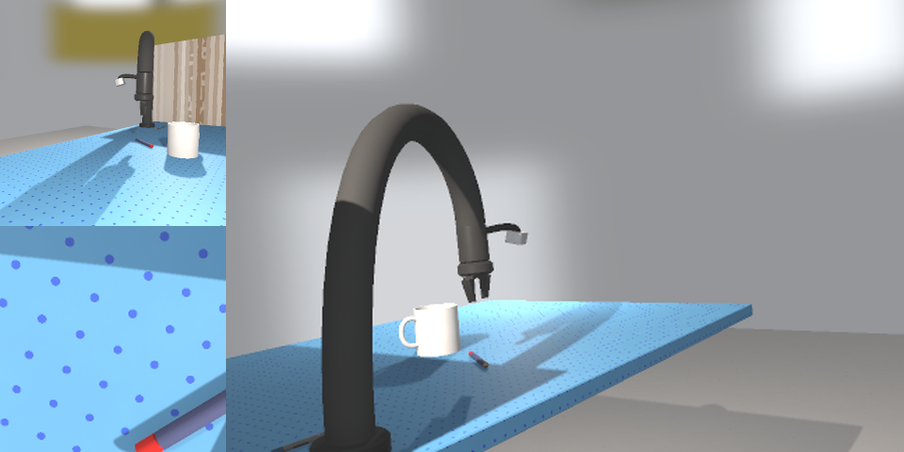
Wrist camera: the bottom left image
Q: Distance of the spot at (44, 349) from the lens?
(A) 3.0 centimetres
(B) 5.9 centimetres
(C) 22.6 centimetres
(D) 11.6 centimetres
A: C
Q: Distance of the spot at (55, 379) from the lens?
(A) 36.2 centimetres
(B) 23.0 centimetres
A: B
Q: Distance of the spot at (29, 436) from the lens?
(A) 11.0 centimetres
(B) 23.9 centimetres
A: B
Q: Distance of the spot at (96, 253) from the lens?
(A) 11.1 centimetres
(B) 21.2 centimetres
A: B
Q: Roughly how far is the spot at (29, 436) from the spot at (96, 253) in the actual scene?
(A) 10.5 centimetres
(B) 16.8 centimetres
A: A
